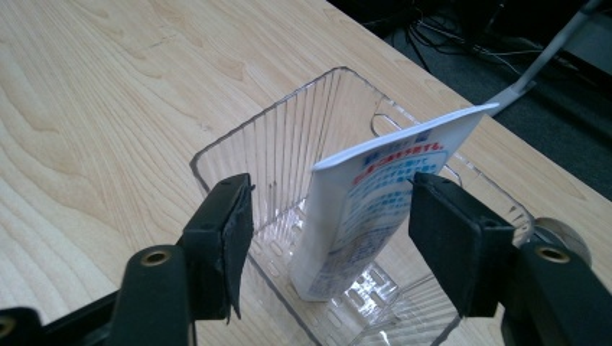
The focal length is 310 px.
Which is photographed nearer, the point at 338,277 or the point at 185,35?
the point at 338,277

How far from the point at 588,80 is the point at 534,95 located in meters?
0.372

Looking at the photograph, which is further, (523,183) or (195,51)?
(195,51)

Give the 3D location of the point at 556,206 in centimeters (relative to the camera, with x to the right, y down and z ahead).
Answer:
(22.4, 2.9, 27.6)

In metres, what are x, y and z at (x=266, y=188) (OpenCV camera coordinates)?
(-0.023, 0.009, 0.189)

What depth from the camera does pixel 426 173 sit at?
3.58 inches

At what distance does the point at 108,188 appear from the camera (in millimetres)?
229

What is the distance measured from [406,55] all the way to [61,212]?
5.030 ft

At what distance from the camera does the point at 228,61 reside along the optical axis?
323mm

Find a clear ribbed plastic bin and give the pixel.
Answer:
(280, 137)

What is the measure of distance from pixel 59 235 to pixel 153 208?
0.059m

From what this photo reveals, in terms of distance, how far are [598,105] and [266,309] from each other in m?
1.906

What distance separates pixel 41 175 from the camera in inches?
8.96

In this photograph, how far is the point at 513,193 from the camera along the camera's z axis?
0.277 metres

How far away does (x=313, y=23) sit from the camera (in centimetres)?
38.1

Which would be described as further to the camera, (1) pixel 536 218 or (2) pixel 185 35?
(2) pixel 185 35

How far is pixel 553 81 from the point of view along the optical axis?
150.2 cm

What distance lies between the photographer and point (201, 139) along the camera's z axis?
0.265 metres
